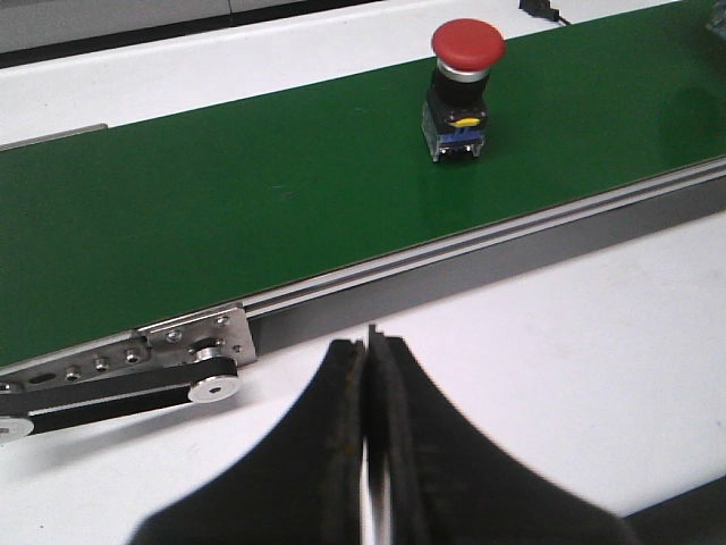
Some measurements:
the spot at pixel <194, 168> camera depth (cm) = 33.9
the spot at pixel <504, 35> z-depth (cm) = 53.3
camera-to-spot at pixel <55, 298> distance (cm) = 28.6
depth to the spot at pixel <379, 510> (cm) = 10.8
